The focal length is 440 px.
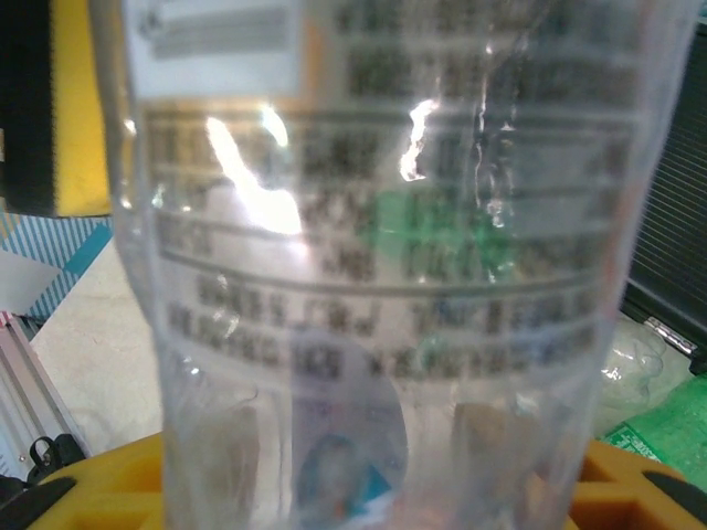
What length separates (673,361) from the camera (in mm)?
297

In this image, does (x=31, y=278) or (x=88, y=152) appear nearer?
(x=88, y=152)

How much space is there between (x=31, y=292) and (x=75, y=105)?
672 mm

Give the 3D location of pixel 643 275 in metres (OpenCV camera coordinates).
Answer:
(0.198, 0.006, 0.289)

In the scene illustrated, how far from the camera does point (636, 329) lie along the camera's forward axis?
0.296 metres

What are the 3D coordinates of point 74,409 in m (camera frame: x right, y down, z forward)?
(-0.333, 0.174, 0.523)

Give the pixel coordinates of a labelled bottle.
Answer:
[376,254]

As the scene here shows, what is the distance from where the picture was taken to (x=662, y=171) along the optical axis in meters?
0.304

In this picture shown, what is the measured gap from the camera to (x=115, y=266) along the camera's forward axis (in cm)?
57.3

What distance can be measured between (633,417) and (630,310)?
7.5 cm

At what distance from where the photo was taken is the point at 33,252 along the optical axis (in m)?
0.591

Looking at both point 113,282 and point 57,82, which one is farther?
point 113,282

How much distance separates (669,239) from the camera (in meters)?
0.290

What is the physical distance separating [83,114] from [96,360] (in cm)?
53.7

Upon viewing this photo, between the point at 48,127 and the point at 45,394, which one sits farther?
the point at 45,394

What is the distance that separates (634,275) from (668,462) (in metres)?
0.116

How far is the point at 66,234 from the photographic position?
61.1cm

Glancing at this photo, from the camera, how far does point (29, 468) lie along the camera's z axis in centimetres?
51.9
